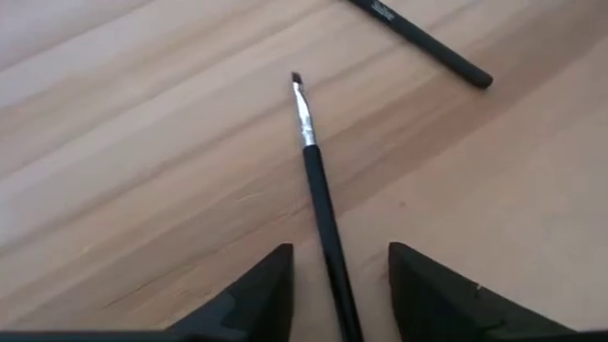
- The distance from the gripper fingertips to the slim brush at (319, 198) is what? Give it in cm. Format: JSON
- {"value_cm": 3.0}
